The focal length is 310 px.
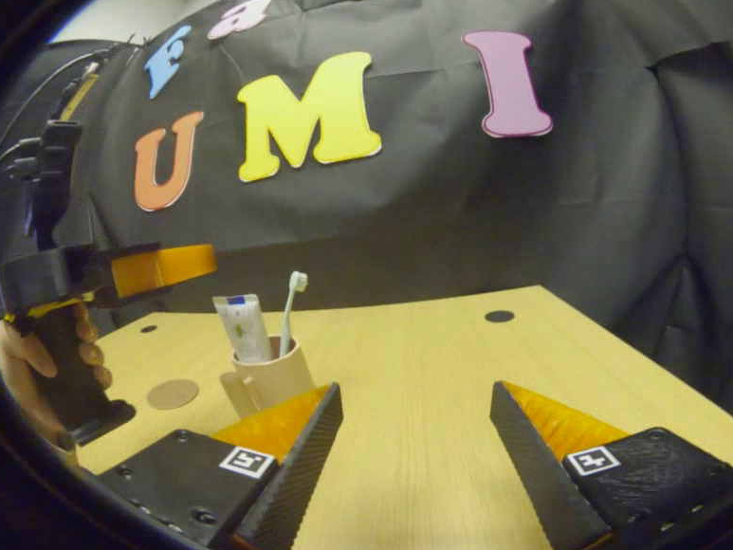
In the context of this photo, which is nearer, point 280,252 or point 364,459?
point 364,459

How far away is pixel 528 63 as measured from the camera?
0.431 m

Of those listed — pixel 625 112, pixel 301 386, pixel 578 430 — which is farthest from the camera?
pixel 625 112

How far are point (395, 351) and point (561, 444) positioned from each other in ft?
1.229

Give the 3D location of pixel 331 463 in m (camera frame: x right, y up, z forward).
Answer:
(-0.042, -0.202, 0.237)

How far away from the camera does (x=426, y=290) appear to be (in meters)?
0.648

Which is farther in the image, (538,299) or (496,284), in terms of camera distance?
(496,284)

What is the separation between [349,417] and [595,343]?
33.7 centimetres

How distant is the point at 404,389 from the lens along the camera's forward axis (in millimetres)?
345

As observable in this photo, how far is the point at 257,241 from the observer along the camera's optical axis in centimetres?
68.3

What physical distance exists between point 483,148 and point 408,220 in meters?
0.229

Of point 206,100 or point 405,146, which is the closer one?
point 405,146

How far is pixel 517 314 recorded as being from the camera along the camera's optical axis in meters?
0.482

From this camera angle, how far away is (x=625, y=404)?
196 mm

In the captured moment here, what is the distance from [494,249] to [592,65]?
57.4 cm

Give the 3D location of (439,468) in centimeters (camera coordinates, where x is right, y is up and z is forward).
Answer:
(5.3, -19.2, 20.9)

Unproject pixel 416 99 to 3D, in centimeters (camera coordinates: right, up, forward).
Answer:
(9.0, 41.8, 53.7)

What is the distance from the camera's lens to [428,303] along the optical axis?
0.618m

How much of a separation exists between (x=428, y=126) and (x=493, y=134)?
0.135 m

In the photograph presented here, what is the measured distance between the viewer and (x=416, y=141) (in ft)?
1.837

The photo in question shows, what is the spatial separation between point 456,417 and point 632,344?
1.965 ft

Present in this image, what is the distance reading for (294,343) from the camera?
0.328m

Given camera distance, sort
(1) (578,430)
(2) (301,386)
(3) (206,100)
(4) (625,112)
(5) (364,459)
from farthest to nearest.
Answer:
(3) (206,100), (4) (625,112), (2) (301,386), (5) (364,459), (1) (578,430)
